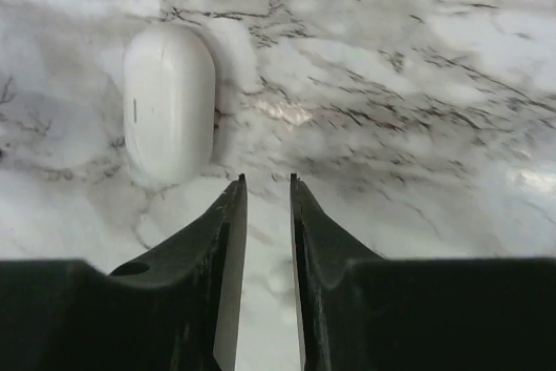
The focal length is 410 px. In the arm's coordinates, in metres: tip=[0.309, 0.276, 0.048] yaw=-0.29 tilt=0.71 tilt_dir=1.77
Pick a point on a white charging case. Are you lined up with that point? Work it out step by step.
White charging case: at (169, 65)
Where the gripper would land if lowered straight down: (295, 167)
Gap right in the picture ≈ -0.044 m
Gap up in the picture ≈ 0.043 m
Picture right, in the arm's axes = (cos(yaw), sin(yaw)) = (cos(-0.29), sin(-0.29)) = (0.958, -0.286)
Picture up, in the arm's axes = (-sin(yaw), cos(yaw)) = (0.286, 0.958)
Move = gap right × picture right + gap up × picture up = -0.044 × (0.958, -0.286) + 0.043 × (0.286, 0.958) = (-0.030, 0.054) m
Target = tip + move = (0.309, 0.276) + (-0.030, 0.054) = (0.279, 0.330) m
Length of the move = √((-0.030)² + 0.054²) = 0.062 m
Lined up (within 0.02 m)? 0.062 ≥ 0.02, so no
